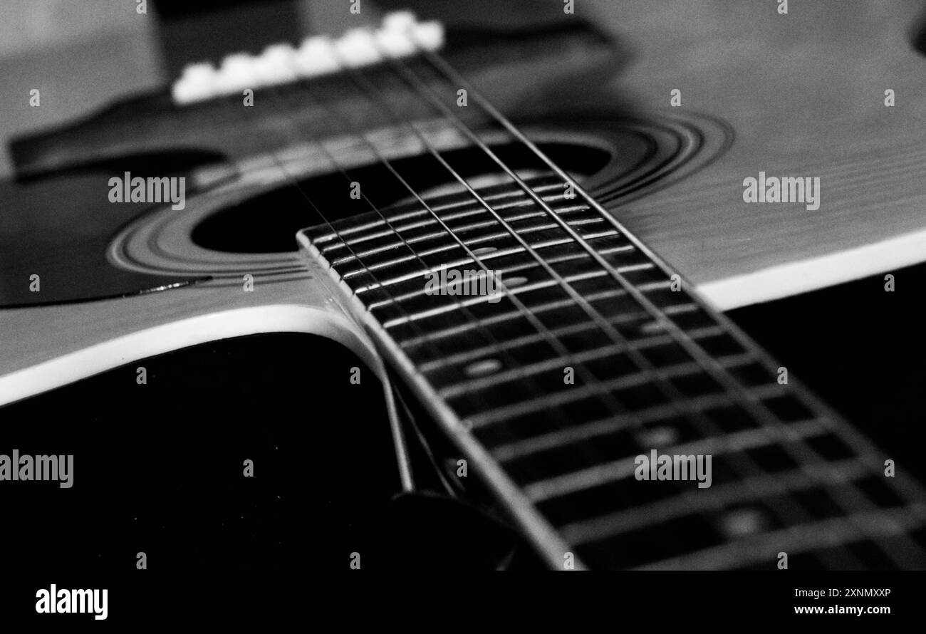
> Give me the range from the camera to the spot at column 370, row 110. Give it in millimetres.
It's 386 mm away.
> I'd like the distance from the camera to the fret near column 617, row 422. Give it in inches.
Roughly 8.9 in.
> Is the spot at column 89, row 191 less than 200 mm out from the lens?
no
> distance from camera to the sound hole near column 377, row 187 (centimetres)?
Maybe 35.6 cm.
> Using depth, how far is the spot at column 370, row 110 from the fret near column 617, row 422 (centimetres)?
~18.0 cm
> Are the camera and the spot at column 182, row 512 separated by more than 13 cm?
yes
